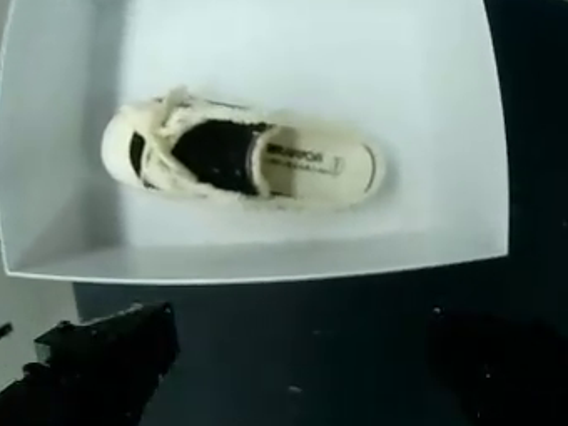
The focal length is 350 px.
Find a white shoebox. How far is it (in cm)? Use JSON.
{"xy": [308, 0], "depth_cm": 33.9}
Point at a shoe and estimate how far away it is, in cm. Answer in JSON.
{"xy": [181, 144], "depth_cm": 27.7}
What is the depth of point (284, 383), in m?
0.35
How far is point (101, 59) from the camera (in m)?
0.34
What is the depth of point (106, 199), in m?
0.34
